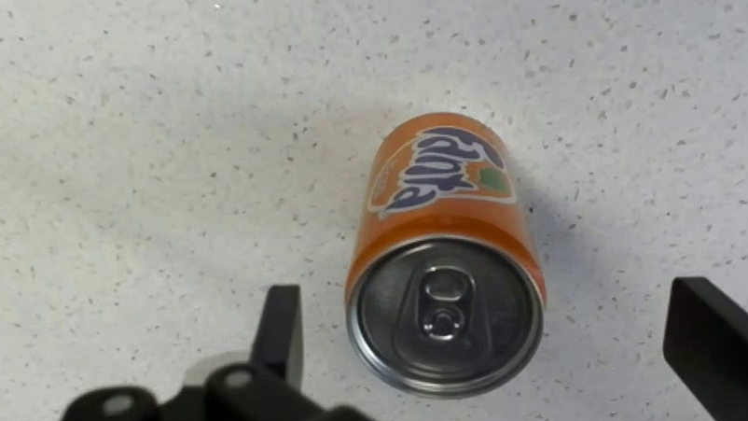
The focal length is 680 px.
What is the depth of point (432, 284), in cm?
18.4
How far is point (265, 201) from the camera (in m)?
0.291
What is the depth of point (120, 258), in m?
0.312
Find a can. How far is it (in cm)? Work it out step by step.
Pixel: (444, 277)
Edge pixels: (357, 237), (542, 275)
Size in pixels = sqrt((542 - 357)^2 + (275 - 237)^2) = 189 px
Actual size ≈ 5.2 cm
Distance from the camera = focal length * actual size / size in pixels = 680 * 5.2 / 189 = 18.7 cm
